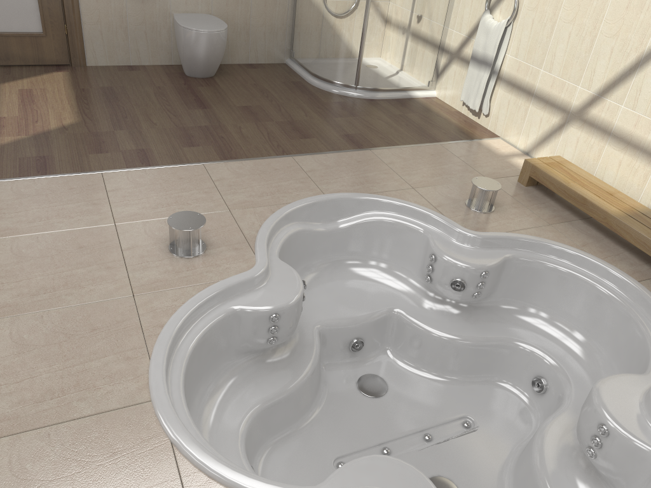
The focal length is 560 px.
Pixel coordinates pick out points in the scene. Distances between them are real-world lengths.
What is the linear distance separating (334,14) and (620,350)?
2.83 metres

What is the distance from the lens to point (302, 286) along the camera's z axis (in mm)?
2265

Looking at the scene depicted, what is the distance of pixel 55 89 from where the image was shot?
11.8 feet

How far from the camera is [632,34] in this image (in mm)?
2822

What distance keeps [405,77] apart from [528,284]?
6.84 ft

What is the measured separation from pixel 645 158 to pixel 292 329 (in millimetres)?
2001

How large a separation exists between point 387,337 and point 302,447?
0.74 m

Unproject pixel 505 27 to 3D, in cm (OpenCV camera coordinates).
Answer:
(114, -137, 357)

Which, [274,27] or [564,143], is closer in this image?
[564,143]

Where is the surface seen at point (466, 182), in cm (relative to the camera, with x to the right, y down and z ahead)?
(78, -34, 312)

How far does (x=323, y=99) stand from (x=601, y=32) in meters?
1.80

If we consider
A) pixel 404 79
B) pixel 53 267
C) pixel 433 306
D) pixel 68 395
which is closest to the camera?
pixel 68 395

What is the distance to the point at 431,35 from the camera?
4072 millimetres

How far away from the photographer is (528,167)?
3.12 m

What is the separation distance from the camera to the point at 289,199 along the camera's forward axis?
274 cm

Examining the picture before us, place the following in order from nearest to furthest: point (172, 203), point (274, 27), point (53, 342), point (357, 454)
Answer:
point (53, 342) → point (357, 454) → point (172, 203) → point (274, 27)

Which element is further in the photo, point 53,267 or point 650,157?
point 650,157

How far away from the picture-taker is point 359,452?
2346mm

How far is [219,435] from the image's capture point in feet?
6.67

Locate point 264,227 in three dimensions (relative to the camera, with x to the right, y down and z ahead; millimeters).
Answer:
(-268, -74, 2466)

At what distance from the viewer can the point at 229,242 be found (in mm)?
2374

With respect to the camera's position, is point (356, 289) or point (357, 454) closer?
point (357, 454)

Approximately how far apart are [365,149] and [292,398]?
5.36 feet
